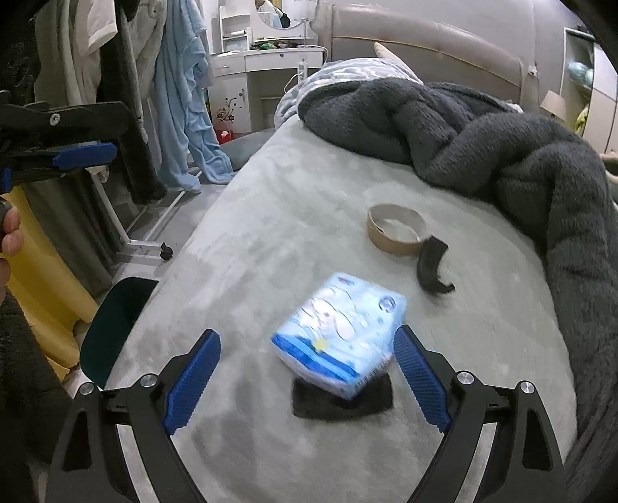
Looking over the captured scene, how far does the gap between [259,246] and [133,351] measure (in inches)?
5.54

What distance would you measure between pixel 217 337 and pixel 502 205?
37.0 centimetres

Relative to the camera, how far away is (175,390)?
0.205ft

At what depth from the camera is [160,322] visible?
0.515 feet

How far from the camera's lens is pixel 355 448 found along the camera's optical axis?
0.10 m

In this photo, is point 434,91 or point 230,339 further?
point 434,91

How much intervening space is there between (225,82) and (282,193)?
1529mm

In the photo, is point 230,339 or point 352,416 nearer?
point 352,416

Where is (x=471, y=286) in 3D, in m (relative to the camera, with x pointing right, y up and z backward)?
(0.140, -0.029, -0.175)

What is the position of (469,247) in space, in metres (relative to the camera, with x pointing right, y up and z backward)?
(0.165, 0.006, -0.211)

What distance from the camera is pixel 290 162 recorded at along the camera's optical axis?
337 mm

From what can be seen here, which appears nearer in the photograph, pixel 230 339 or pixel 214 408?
pixel 214 408

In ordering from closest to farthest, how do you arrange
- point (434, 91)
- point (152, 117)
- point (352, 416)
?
point (352, 416) → point (434, 91) → point (152, 117)

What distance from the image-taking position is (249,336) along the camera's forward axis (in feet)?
0.48

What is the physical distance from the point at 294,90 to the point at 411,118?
54.0cm

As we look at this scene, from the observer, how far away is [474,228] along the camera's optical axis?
233 mm

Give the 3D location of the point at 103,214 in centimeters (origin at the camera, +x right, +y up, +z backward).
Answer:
(-75.3, 14.6, -65.6)

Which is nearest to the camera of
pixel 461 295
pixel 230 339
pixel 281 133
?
pixel 230 339

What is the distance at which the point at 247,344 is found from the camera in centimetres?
14.3

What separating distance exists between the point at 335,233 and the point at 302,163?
15.8cm

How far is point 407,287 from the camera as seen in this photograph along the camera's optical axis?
0.576ft

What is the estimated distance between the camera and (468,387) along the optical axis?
0.06 m

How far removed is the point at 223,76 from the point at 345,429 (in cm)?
177.0
